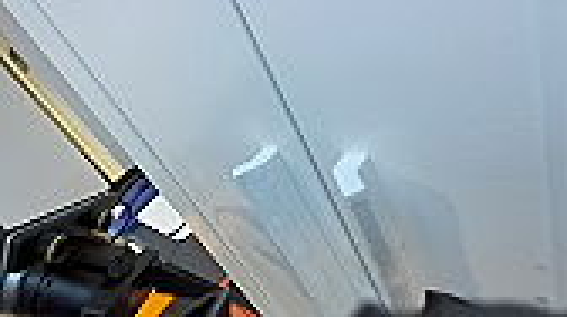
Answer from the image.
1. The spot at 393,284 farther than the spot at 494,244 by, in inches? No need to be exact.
Around 2 inches.
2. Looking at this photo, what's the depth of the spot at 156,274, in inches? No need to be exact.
Around 11 inches.
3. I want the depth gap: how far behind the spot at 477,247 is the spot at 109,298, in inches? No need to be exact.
Around 3 inches.
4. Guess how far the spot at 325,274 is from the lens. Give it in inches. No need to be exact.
Around 10 inches.
